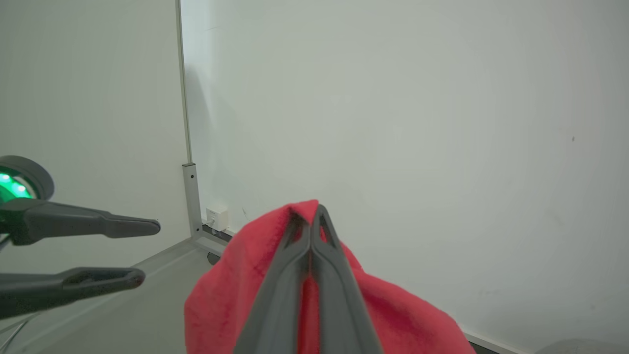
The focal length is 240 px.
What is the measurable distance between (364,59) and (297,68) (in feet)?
0.653

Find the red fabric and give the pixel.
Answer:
(236, 294)

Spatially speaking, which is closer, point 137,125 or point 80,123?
point 80,123

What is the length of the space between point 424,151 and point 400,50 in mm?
237

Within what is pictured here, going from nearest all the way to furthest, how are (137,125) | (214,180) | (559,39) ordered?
(559,39) < (137,125) < (214,180)

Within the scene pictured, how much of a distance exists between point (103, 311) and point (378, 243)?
2.775ft

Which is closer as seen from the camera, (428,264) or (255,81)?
(428,264)

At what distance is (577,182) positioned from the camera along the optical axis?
0.440 m

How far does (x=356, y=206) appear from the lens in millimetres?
708

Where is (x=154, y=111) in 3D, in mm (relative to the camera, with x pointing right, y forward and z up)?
(-486, 724, 259)

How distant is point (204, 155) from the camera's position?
3.283ft

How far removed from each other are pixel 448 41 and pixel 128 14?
79.5cm

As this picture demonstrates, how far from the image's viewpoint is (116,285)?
0.111 m

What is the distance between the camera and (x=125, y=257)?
73.7 cm

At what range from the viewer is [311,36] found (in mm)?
630

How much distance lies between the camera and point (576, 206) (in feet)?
1.477

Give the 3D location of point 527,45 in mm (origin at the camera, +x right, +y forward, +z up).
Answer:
(406, 425, 285)

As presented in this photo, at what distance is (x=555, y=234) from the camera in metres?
0.481
